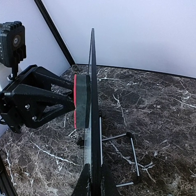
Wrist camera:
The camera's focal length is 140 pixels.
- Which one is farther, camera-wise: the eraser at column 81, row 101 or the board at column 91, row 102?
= eraser
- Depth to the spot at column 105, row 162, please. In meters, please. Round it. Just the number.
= 0.36
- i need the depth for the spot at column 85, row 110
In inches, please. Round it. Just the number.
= 6
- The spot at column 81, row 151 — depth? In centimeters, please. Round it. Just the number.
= 42
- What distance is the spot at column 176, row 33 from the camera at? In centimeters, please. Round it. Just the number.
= 41
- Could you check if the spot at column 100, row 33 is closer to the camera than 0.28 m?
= no
